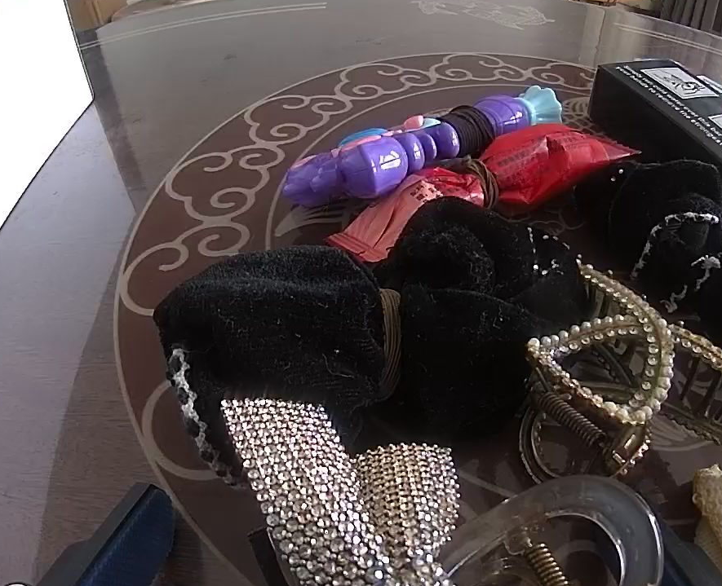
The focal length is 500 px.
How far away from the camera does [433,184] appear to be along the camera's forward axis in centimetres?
13.9

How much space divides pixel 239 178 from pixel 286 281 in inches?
4.36

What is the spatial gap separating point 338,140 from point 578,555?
18.0cm

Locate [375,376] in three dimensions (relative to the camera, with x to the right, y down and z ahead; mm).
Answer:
(3, 16, 96)

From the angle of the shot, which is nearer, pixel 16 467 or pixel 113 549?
pixel 113 549

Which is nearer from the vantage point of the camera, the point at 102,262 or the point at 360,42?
the point at 102,262

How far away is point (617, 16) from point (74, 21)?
8.907ft

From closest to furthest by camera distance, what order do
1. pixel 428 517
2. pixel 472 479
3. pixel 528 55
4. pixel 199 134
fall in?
pixel 428 517 → pixel 472 479 → pixel 199 134 → pixel 528 55

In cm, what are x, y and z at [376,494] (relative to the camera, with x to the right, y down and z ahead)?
(0.2, 3.4, 8.0)

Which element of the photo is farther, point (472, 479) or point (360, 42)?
point (360, 42)

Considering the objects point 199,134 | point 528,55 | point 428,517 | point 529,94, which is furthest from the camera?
point 528,55

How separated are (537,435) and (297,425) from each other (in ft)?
0.22

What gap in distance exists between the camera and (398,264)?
116mm

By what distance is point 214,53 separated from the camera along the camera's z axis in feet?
0.98

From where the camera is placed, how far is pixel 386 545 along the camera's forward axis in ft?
0.21

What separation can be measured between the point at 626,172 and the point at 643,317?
6.7 cm

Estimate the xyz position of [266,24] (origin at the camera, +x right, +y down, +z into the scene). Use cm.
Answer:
(-7.2, -20.3, 33.2)

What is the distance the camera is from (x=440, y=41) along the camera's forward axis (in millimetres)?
294

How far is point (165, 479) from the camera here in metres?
0.11

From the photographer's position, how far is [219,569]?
9.8 cm

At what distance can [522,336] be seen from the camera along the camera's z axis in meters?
0.10

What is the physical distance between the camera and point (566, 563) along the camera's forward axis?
3.71 inches

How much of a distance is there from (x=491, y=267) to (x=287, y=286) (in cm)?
4.7
